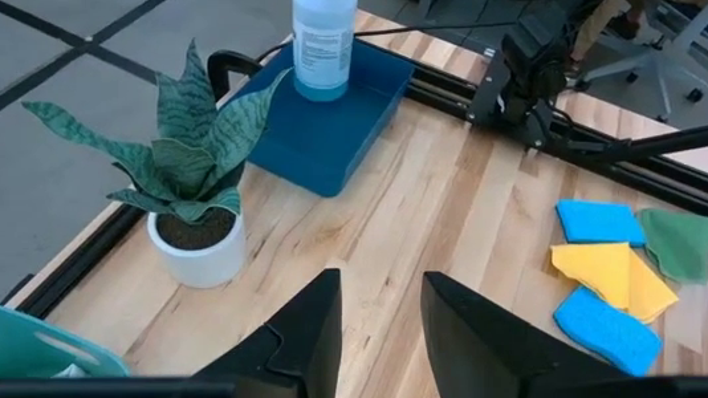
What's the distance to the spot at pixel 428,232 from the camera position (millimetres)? I'd say 559 mm.
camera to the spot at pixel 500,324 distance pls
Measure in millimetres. That's 73 mm.
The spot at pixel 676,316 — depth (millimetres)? Roughly 526 mm from the viewpoint.
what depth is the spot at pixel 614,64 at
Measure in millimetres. Approximately 2219 mm.
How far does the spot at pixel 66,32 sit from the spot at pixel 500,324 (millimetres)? Around 2548 mm, point to point.
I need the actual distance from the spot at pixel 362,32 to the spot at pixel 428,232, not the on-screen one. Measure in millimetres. About 426 mm.
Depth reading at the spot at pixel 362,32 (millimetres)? Looks like 793 mm.
